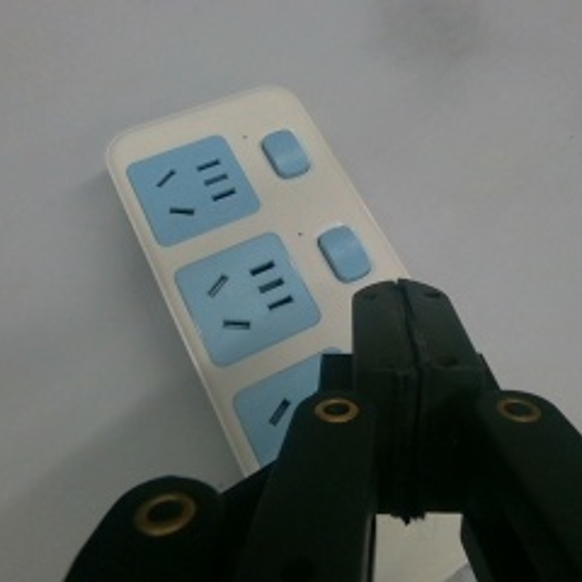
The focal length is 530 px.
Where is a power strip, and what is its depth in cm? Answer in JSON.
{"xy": [263, 238], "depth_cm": 16.5}
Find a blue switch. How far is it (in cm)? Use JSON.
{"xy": [284, 151], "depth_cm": 17.8}
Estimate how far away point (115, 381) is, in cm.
17.3
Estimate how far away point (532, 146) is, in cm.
23.0
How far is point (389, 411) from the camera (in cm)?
8.0
